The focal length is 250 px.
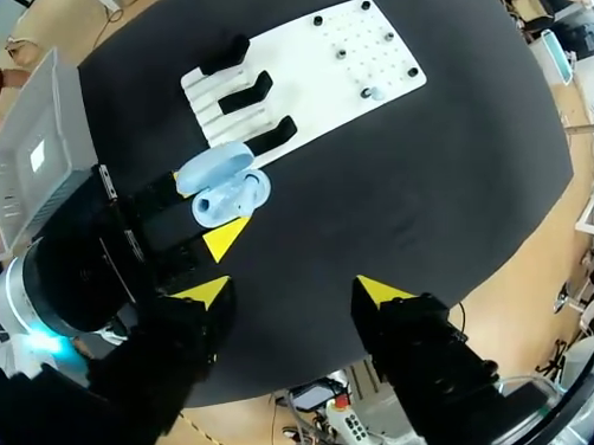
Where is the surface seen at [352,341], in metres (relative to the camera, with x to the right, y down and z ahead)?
(0.080, 0.181, 0.341)

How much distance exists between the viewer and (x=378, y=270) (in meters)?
0.320

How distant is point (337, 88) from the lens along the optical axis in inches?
10.59

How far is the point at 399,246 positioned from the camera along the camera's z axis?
1.031 ft

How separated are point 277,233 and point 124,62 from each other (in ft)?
1.169

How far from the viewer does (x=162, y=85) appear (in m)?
0.270

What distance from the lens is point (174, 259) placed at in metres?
0.158

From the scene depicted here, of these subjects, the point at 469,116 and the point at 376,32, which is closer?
the point at 376,32

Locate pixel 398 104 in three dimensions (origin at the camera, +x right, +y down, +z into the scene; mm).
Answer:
(132, -149, 279)

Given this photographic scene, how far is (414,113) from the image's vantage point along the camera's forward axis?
0.921 ft

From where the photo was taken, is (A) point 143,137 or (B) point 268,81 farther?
(A) point 143,137

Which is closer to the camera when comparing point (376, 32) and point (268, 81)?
point (268, 81)

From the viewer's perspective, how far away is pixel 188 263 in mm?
157

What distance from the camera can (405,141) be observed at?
288 mm

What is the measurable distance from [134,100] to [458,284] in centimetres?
56.3

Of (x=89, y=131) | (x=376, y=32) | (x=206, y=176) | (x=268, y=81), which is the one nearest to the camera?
(x=206, y=176)

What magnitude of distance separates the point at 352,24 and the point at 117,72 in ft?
1.181

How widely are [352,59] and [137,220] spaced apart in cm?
29.5

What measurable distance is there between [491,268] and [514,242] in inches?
2.70

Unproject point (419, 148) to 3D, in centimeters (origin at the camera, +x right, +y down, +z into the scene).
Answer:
(16.1, -9.3, 29.0)

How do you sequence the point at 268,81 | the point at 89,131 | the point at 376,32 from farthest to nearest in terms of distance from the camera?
the point at 89,131
the point at 376,32
the point at 268,81

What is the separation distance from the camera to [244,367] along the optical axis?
1.146ft

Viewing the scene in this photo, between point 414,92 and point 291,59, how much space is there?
169 millimetres
